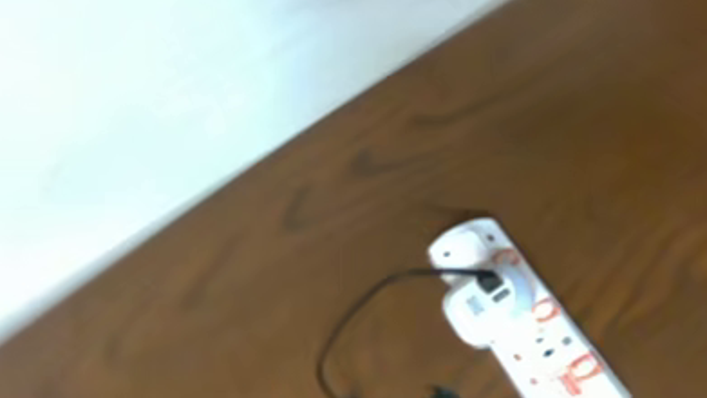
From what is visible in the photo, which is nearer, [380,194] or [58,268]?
[380,194]

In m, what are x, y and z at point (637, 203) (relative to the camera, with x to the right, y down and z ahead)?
(0.250, 0.004, 0.503)

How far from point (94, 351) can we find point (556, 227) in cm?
49.8

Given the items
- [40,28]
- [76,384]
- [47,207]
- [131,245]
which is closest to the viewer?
[40,28]

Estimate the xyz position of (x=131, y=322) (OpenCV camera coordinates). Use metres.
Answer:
(-0.239, 0.134, 0.638)

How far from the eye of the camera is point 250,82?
577 millimetres

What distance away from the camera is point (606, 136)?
53.9cm

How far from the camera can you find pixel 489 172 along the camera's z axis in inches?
22.26

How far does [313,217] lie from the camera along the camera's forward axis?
0.613 meters

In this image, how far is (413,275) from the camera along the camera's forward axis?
55.0cm

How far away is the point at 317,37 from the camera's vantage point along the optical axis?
569 mm

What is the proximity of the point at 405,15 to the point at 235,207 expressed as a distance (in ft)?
0.890

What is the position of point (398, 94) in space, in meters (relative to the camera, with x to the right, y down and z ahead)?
(0.050, -0.112, 0.639)

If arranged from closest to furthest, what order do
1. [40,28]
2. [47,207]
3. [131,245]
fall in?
[40,28], [47,207], [131,245]

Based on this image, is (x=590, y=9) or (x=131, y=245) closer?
(x=590, y=9)

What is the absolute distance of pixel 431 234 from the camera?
1.838 ft

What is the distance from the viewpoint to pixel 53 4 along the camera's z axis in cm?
44.7

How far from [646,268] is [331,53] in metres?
0.354

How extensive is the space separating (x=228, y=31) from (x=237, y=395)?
1.106 ft

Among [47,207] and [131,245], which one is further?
[131,245]

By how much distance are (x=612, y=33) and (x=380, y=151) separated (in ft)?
0.853

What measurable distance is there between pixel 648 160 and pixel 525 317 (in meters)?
0.187

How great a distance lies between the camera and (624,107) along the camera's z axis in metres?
0.544
